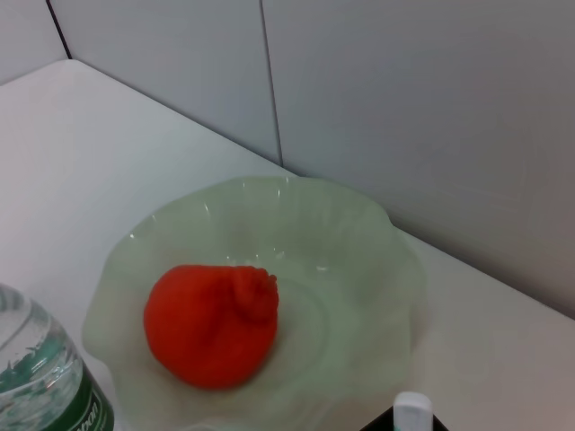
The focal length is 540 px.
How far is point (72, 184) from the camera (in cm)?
54.6
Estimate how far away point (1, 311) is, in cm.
23.9
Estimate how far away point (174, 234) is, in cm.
41.2
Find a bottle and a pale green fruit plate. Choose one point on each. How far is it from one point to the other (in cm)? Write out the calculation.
Bottle: at (50, 392), depth ≈ 26.1 cm
Pale green fruit plate: at (350, 278), depth ≈ 40.4 cm
Difference across the image ≈ 16.2 cm
Depth difference = 40.4 − 26.1 = 14.3 cm
Distance = √(difference across the image² + depth difference²) = √(16.2² + 14.3²) = 21.6 cm
